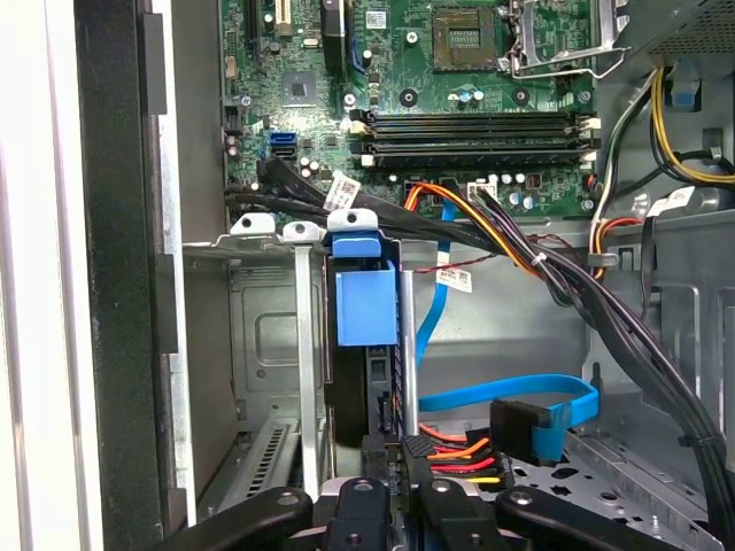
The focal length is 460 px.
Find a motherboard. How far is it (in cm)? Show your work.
Position in the image: (392, 94)
Endpoints: (224, 109), (592, 109)
Apparent size = 592 - 224 = 368 px
Physical size: about 24.3 cm
Depth = focal length * physical size / apparent size = 460 * 24.3 / 368 = 30.4 cm
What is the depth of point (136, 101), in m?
0.138
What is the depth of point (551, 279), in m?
0.245
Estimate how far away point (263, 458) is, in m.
0.251
